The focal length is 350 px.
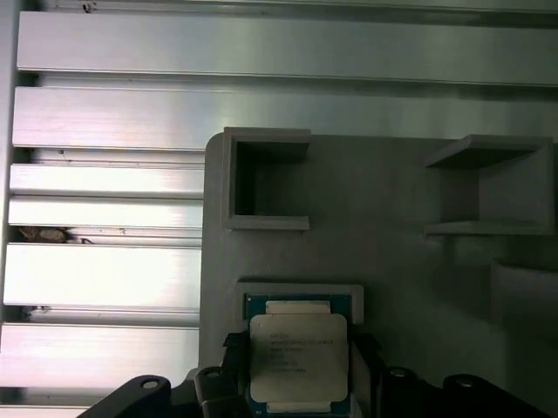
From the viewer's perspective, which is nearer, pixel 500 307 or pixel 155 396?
pixel 155 396

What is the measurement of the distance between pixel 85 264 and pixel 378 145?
157mm

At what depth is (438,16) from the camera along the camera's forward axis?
180 mm

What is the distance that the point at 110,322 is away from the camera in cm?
17.1

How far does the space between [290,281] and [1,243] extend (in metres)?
0.147

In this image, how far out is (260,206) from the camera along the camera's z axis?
167 mm

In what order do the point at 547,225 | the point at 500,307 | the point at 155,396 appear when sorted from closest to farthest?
the point at 155,396 < the point at 547,225 < the point at 500,307

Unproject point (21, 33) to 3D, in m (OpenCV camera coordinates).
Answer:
(-0.133, -0.093, 0.176)

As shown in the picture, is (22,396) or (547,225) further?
(22,396)

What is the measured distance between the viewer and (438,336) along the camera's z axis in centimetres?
16.6

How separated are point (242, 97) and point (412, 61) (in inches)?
3.55

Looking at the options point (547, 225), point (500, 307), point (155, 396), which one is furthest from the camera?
point (500, 307)

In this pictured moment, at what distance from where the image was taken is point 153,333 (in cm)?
17.0

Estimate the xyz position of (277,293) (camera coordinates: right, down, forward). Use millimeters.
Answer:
(-1, 35, 152)

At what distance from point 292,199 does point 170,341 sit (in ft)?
0.303

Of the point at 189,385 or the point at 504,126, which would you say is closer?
the point at 189,385

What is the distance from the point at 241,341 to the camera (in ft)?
0.448

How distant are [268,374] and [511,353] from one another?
0.120m

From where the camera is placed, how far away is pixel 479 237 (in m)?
0.167

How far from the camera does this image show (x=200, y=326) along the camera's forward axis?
0.539ft

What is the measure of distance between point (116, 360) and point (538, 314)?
7.58 inches

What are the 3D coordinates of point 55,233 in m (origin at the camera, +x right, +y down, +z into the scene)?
(-0.115, 0.011, 0.175)

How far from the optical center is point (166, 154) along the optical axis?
175 millimetres
